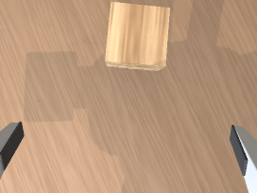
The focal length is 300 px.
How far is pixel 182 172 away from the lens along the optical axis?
0.260 m

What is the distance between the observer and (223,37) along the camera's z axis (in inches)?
10.23

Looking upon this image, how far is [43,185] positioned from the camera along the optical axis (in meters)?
0.257

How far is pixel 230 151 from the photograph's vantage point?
26.1 centimetres

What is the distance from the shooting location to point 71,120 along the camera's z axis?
25.7cm
